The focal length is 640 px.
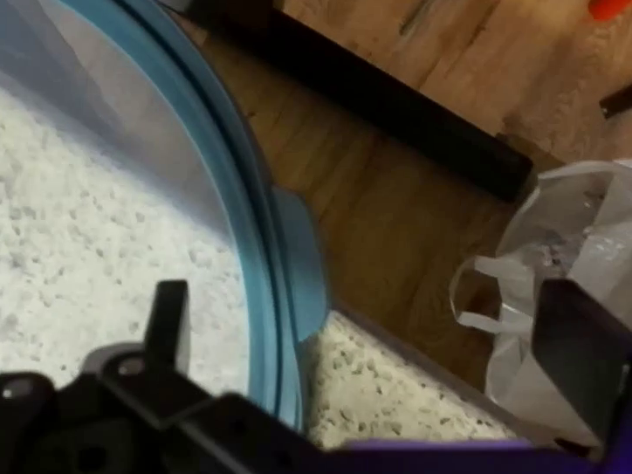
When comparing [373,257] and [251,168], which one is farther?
[373,257]

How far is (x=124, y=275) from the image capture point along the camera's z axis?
0.206 meters

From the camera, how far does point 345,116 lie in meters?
1.094

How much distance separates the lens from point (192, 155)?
8.37 inches

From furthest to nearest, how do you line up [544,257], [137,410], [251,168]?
[544,257] > [251,168] > [137,410]

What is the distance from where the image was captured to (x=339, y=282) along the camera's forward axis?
1.072 m

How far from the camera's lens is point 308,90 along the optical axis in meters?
1.087

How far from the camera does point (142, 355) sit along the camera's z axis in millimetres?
115

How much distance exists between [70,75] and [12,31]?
0.080 ft

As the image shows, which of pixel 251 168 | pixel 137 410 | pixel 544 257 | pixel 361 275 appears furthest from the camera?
pixel 361 275

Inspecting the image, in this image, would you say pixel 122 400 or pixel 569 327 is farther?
pixel 569 327

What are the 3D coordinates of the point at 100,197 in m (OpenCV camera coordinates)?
(-0.072, -0.013, 0.207)

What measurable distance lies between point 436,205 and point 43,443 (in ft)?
3.420

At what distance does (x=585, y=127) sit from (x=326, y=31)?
47.1 centimetres

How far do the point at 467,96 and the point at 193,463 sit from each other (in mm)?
1109

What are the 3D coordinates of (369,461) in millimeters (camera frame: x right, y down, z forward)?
(7, 31, 88)

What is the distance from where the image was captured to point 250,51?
1.041 metres

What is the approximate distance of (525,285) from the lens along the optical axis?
0.975 m

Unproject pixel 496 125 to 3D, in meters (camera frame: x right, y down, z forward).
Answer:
(0.304, -0.191, 1.134)

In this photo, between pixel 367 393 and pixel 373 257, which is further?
pixel 373 257

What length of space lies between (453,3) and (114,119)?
3.388 feet

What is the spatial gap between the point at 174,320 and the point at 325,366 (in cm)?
9.1

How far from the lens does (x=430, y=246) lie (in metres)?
1.101
